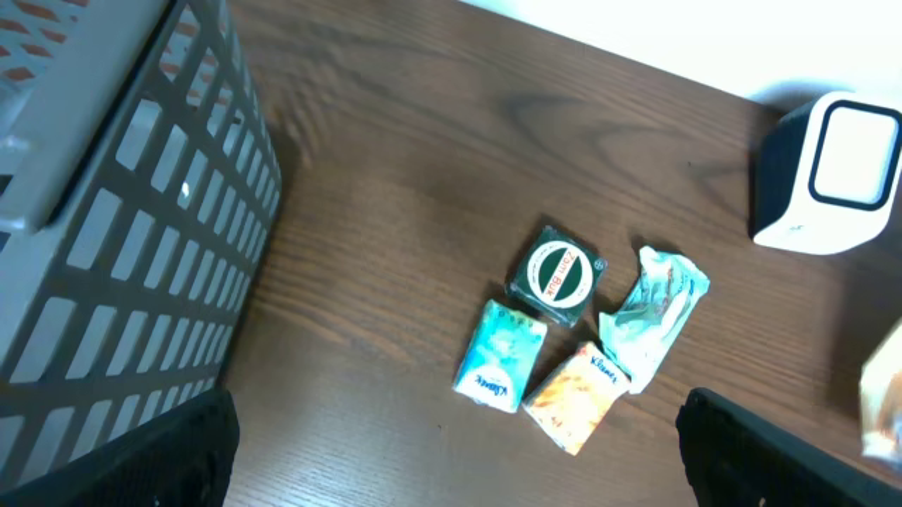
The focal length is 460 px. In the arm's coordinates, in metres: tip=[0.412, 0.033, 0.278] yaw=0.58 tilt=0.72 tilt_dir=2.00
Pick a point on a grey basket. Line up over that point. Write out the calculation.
Grey basket: pixel (143, 175)
Going straight down, the gripper lands at: (407, 385)
Gap right in the picture ≈ -0.104 m
Gap up in the picture ≈ 0.077 m
Picture right, in the arm's axes = (cos(yaw), sin(yaw)) = (cos(0.58), sin(0.58)) = (0.836, 0.548)
Picture up, in the arm's axes = (-sin(yaw), cos(yaw)) = (-0.548, 0.836)
Move = gap right × picture right + gap up × picture up = -0.104 × (0.836, 0.548) + 0.077 × (-0.548, 0.836) = (-0.129, 0.007) m
Goal = tip + move = (0.412, 0.033) + (-0.129, 0.007) = (0.283, 0.040) m
Length of the move = √((-0.129)² + 0.007²) = 0.129 m
Lined up already (within 0.02 m)? 0.129 ≥ 0.02, so no
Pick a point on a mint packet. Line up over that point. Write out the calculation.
Mint packet: pixel (509, 335)
Going straight down, the gripper lands at: (407, 385)
Gap right in the picture ≈ 0.077 m
Gap up in the picture ≈ 0.038 m
Picture right, in the arm's axes = (cos(yaw), sin(yaw)) = (cos(0.58), sin(0.58)) = (0.836, 0.548)
Picture up, in the arm's axes = (-sin(yaw), cos(yaw)) = (-0.548, 0.836)
Move = gap right × picture right + gap up × picture up = 0.077 × (0.836, 0.548) + 0.038 × (-0.548, 0.836) = (0.044, 0.074) m
Goal = tip + move = (0.412, 0.033) + (0.044, 0.074) = (0.456, 0.107) m
Length of the move = √(0.044² + 0.074²) = 0.086 m
Lined up already (within 0.02 m)? 0.086 ≥ 0.02, so no
